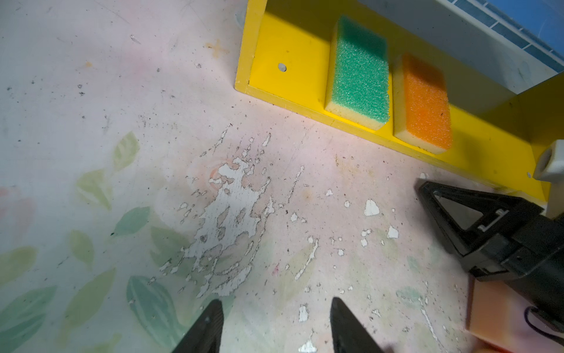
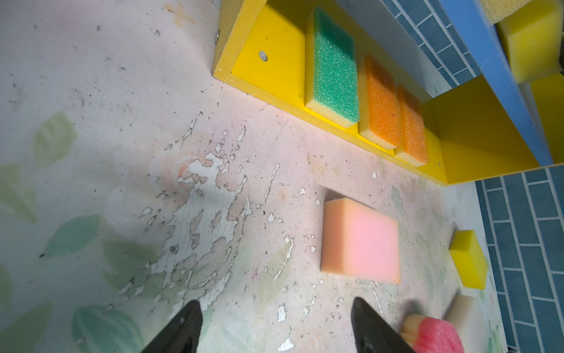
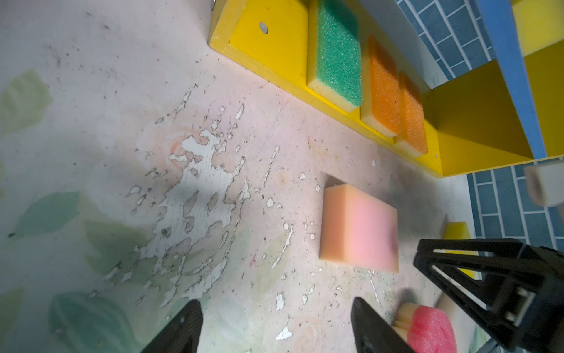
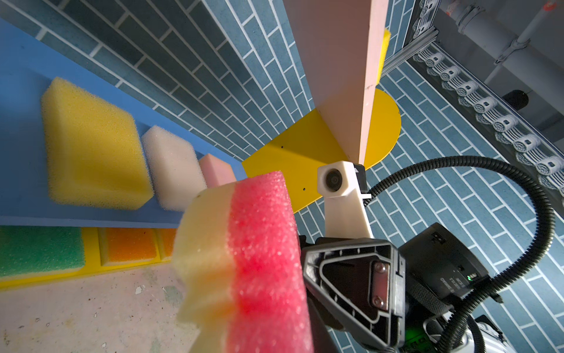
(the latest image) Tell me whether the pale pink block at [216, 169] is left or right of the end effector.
left
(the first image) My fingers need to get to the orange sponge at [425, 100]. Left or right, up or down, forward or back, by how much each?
right by 0.191 m, up by 0.074 m and forward by 0.204 m
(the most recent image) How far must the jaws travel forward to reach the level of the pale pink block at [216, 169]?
0.274 m
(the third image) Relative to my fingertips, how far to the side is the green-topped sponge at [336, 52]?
right by 0.068 m
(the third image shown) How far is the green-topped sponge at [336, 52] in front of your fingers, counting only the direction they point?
0.186 m
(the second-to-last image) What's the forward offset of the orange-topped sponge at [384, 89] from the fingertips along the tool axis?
0.234 m
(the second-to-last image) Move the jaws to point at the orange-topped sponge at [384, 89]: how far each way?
right by 0.152 m and up by 0.085 m
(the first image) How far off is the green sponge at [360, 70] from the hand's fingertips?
0.239 m
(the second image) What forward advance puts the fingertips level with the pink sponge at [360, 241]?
0.102 m
